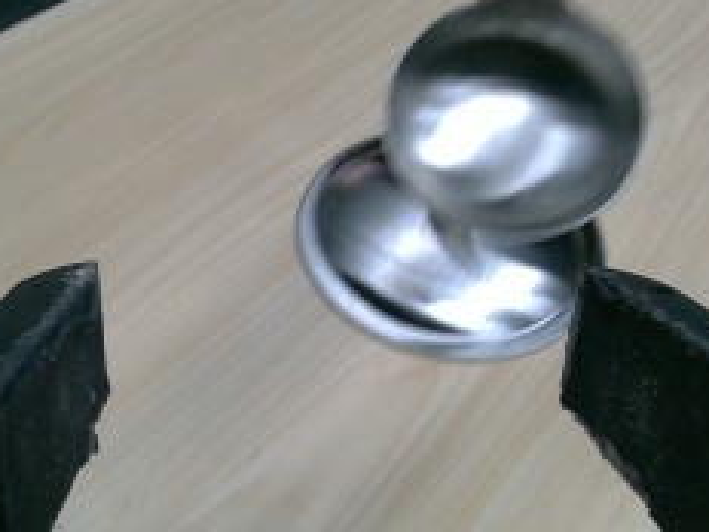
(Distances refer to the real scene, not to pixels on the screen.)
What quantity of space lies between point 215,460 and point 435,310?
0.117m

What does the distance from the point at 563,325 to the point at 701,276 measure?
0.258 feet

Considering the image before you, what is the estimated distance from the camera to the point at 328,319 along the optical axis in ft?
0.987

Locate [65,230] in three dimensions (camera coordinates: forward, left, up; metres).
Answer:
(0.319, 0.145, 0.018)

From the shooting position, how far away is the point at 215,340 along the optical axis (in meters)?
0.288

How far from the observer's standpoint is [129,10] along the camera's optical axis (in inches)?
17.45

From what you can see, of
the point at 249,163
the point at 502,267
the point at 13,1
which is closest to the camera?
the point at 502,267

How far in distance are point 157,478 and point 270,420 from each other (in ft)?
0.162

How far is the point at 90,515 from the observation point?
0.777 feet

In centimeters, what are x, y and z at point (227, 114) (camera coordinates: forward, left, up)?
(38.1, 7.4, 8.8)

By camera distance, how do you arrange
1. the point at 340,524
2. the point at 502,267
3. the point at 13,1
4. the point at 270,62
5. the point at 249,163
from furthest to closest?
the point at 13,1
the point at 270,62
the point at 249,163
the point at 502,267
the point at 340,524

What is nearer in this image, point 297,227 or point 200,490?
point 200,490

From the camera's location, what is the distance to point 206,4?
452 millimetres

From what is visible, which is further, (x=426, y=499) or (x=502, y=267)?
(x=502, y=267)

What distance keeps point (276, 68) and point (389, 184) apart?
12.1 centimetres

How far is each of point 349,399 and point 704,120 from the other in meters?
0.279

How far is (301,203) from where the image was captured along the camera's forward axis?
13.39 inches

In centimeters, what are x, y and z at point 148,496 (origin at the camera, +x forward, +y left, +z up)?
(24.3, 7.8, -8.7)

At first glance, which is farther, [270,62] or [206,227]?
[270,62]

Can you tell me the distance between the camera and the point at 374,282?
311 mm

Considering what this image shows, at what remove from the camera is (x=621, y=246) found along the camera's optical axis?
342 mm

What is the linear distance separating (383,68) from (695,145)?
0.182m

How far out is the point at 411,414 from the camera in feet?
0.905
